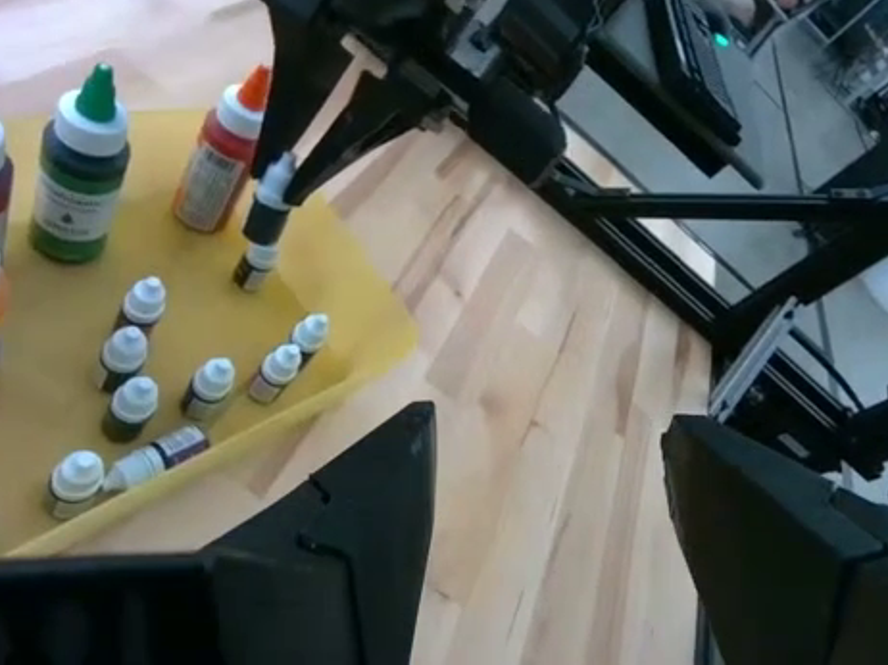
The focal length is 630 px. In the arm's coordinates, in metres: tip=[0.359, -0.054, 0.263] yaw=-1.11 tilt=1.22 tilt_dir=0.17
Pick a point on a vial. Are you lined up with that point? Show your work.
Vial: pixel (279, 366)
Going straight down, the gripper lands: below the picture
Gap right in the picture ~ -0.001 m
Gap up in the picture ~ 0.152 m
Picture right, in the arm's axes = (cos(yaw), sin(yaw)) = (cos(-1.11), sin(-1.11)) = (0.445, -0.896)
Picture up, in the arm's axes = (-sin(yaw), cos(yaw)) = (0.896, 0.445)
Move = gap right * picture right + gap up * picture up = -0.001 * (0.445, -0.896) + 0.152 * (0.896, 0.445) = (0.136, 0.069) m
Target = tip + move = (0.359, -0.054) + (0.136, 0.069) = (0.495, 0.015) m
Distance to move = sqrt(0.136**2 + 0.069**2) = 0.153 m
Lined up (within 0.02 m)? 0.153 >= 0.02, so no
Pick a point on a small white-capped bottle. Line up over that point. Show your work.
Small white-capped bottle: pixel (122, 356)
Going straight down, the gripper lands: below the picture
Gap right in the picture ~ -0.070 m
Gap up in the picture ~ 0.127 m
Picture right, in the arm's axes = (cos(yaw), sin(yaw)) = (cos(-1.11), sin(-1.11)) = (0.445, -0.896)
Picture up, in the arm's axes = (-sin(yaw), cos(yaw)) = (0.896, 0.445)
Move = gap right * picture right + gap up * picture up = -0.070 * (0.445, -0.896) + 0.127 * (0.896, 0.445) = (0.083, 0.119) m
Target = tip + move = (0.359, -0.054) + (0.083, 0.119) = (0.442, 0.065) m
Distance to move = sqrt(0.083**2 + 0.119**2) = 0.145 m
Already lined up (within 0.02 m)? 0.145 >= 0.02, so no
